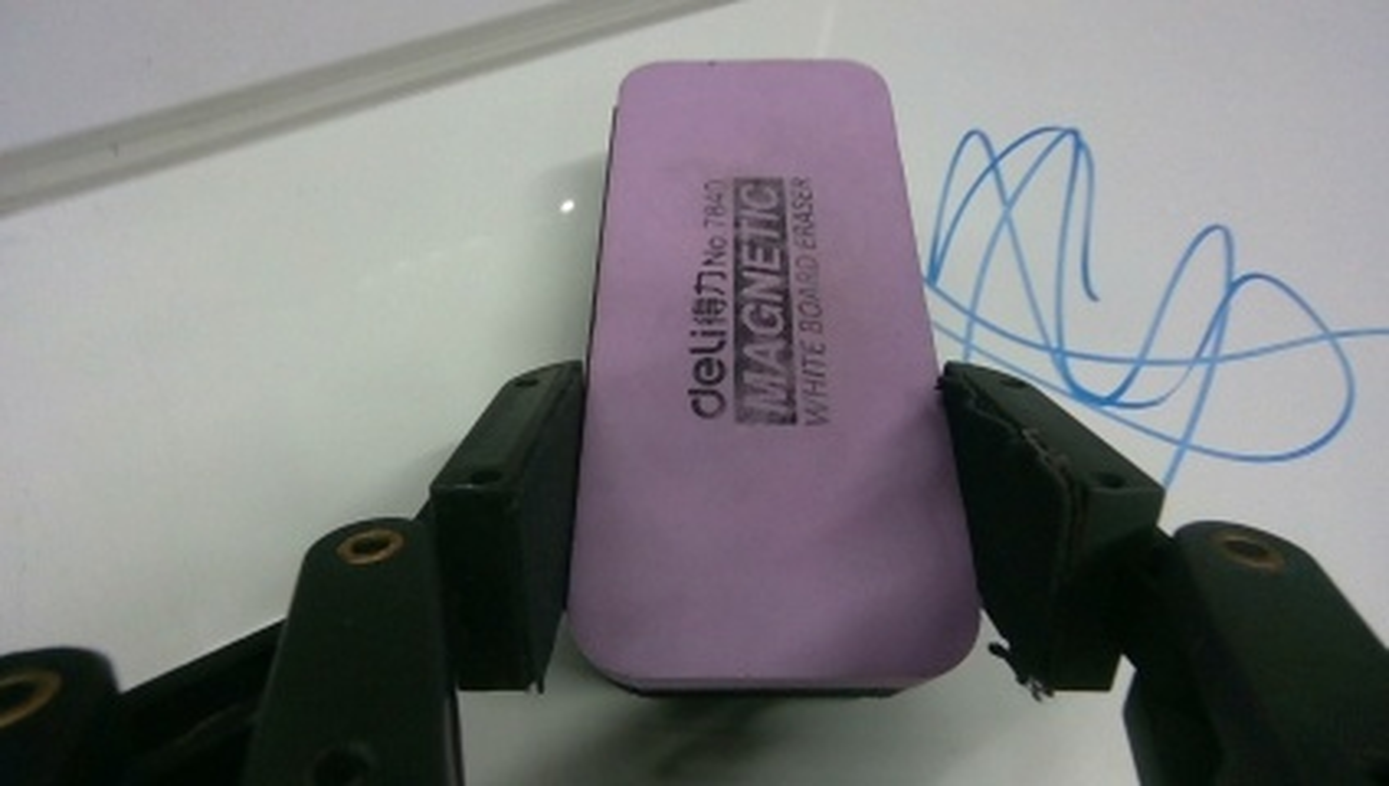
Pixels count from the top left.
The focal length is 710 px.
Q1. If you stuck a marker halfway between the blue scribble and the purple magnetic eraser, which side of the marker would the blue scribble be on, right or left?
A1. Right.

Q2. If the purple magnetic eraser were picked up and set down right beside the blue scribble, would it have moved mostly toward the camera or away from the camera?
A2. Away from the camera.

Q3. Which way must the camera pan, left or right, for the blue scribble to arrive at the middle of the frame?
A3. Right.

